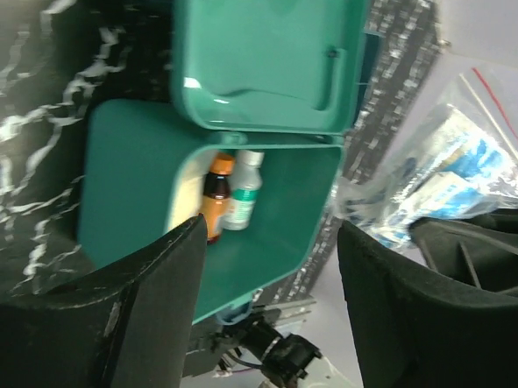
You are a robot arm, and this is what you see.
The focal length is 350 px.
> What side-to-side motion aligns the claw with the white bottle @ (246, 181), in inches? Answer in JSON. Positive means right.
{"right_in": -1.2}
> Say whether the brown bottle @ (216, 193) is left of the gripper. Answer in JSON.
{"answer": true}
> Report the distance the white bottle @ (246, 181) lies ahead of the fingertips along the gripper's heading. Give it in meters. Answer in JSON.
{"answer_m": 0.170}
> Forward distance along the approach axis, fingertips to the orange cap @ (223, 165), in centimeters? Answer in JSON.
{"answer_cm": 16.1}
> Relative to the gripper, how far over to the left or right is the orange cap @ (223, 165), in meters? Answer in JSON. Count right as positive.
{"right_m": -0.053}
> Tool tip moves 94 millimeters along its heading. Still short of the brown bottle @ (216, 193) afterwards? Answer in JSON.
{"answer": true}
